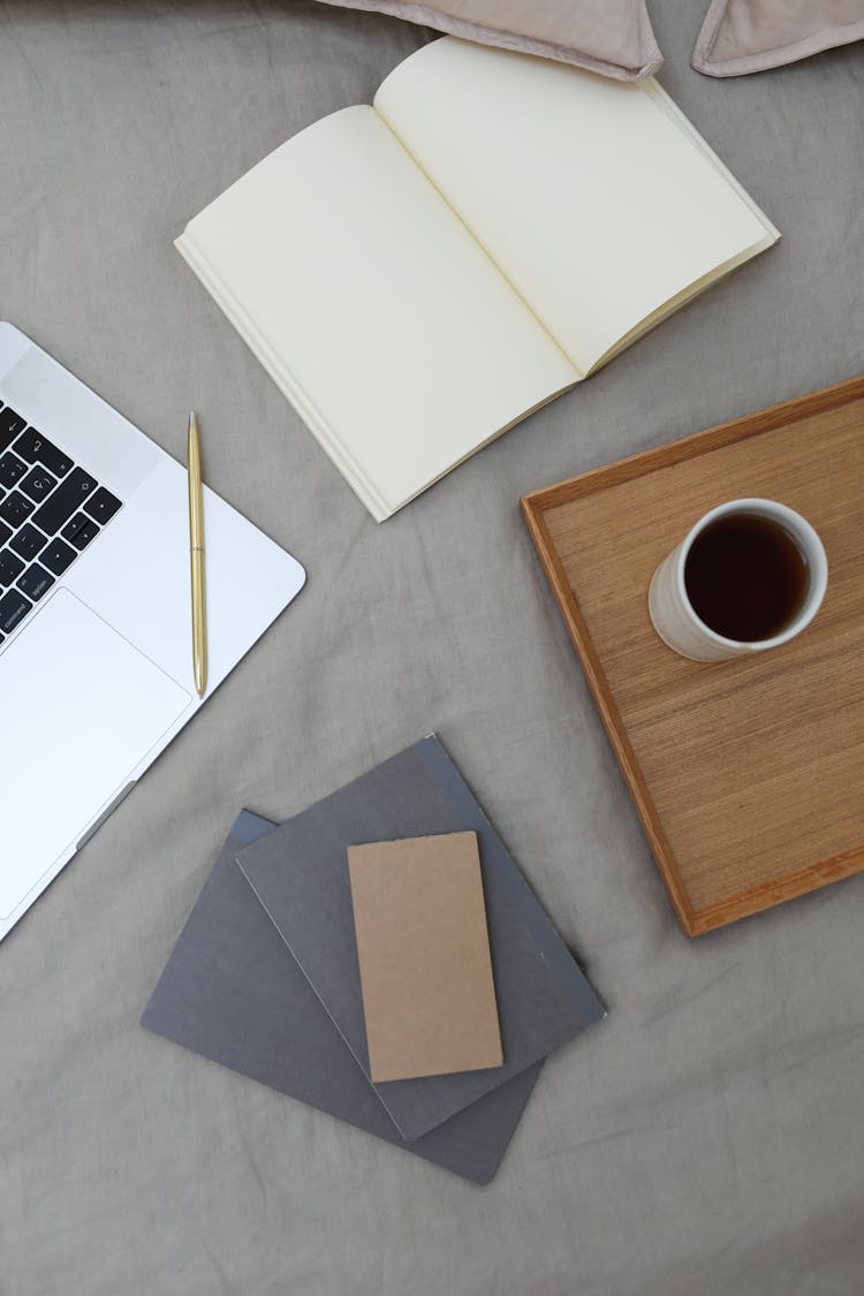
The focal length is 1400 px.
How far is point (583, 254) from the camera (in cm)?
72.7
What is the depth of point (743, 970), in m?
0.732
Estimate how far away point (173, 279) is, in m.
0.761
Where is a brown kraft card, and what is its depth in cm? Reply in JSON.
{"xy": [424, 956], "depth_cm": 71.3}
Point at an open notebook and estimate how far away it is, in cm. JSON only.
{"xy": [462, 255], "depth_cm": 74.5}
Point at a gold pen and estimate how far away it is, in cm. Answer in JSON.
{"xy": [198, 566], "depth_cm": 73.1}
